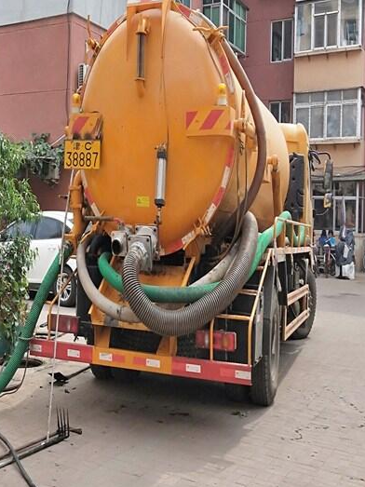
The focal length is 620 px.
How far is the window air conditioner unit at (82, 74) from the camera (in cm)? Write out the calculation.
Edge pixels: (84, 62), (77, 88)
Physical size ≈ 24.6 cm
Size in pixels = √((84 - 77)² + (88 - 62)²) = 27 px
Distance = focal length × physical size / size in pixels = 620 × 24.6 / 27 = 564.9 cm
